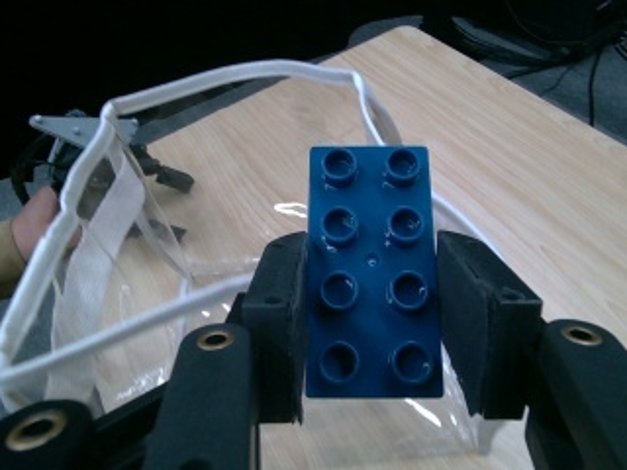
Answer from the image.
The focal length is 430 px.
[request] what is distance of the spot at <363, 373> to the camera
I need it in mm. Leave out the unit.
[reply] 95
[request] Please tell me the depth of the blue studded brick seen at <369, 267> as seen from the camera. I need it in mm. Leave out the unit.
[reply] 107
[request] What's the depth of the spot at <257, 204> in this frame? I need it in mm. Leave out the unit.
[reply] 491
[request] What's the 3D distance the spot at <249, 220> to the spot at <332, 251>? I need it in mm. Leave out the unit.
[reply] 375
[request] What's the range from the camera to the spot at <185, 365>? I need it in mm. Leave out the unit.
[reply] 64
[request] closer to camera: the spot at <332, 251> or the spot at <251, 255>?
[reply] spot at <332, 251>
